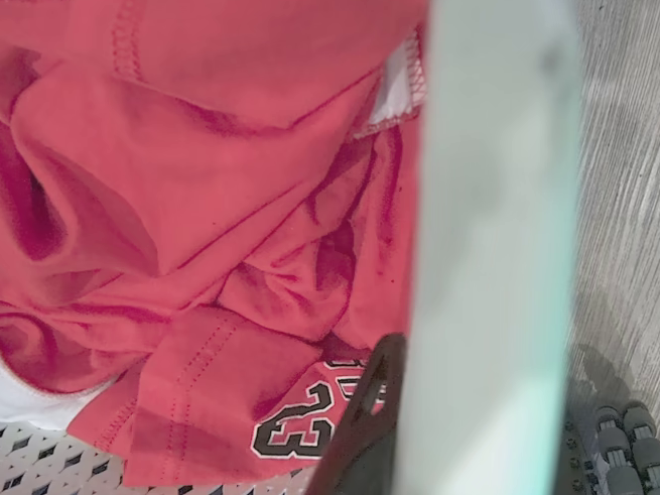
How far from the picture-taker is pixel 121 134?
0.464 feet

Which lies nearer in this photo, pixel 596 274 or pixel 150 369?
pixel 150 369

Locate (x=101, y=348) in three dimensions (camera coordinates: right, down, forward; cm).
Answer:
(-8.2, 3.7, 19.4)

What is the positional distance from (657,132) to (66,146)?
0.38 meters

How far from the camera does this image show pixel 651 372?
0.38m

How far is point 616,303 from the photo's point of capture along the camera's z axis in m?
0.38

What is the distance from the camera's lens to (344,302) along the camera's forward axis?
0.603 ft

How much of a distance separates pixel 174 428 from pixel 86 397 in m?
0.05

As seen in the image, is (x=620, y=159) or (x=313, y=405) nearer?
(x=313, y=405)

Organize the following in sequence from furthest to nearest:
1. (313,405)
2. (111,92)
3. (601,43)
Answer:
(601,43), (313,405), (111,92)

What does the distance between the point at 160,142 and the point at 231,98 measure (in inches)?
0.94

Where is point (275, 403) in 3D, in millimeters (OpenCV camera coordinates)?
(-19, 56, 181)

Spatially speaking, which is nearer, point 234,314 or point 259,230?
point 259,230

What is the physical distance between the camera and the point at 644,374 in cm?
37.9

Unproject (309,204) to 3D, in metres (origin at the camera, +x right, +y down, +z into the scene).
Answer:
(-0.006, -0.014, 0.165)

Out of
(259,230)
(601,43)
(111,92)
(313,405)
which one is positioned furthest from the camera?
(601,43)

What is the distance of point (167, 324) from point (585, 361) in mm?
348

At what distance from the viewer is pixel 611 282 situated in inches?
14.69

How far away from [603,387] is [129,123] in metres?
0.41

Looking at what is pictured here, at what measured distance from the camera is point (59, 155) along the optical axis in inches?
5.97

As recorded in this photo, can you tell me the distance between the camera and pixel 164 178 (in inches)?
5.76

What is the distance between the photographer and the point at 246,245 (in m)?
0.16

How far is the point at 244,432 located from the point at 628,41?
0.37m
